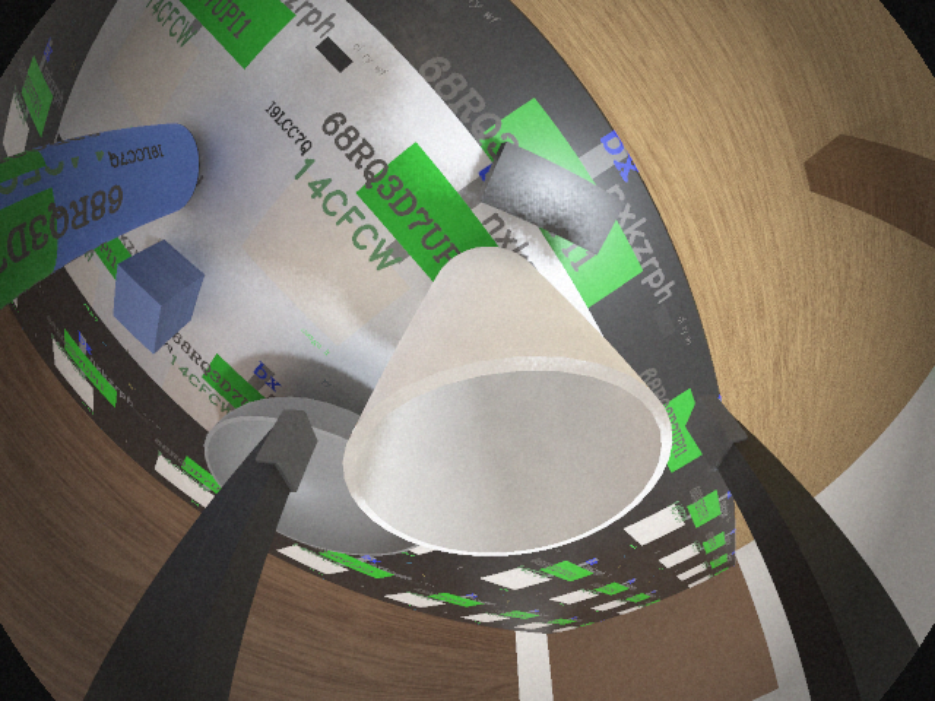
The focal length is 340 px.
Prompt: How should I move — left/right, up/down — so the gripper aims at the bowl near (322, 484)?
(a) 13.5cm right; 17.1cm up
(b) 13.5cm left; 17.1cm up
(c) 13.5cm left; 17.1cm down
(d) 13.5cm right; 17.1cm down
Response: c

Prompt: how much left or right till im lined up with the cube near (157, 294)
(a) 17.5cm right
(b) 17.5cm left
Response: b

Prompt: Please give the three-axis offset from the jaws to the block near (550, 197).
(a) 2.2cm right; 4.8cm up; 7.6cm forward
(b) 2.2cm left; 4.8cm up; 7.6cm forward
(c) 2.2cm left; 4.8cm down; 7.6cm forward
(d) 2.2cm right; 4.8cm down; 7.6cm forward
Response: a

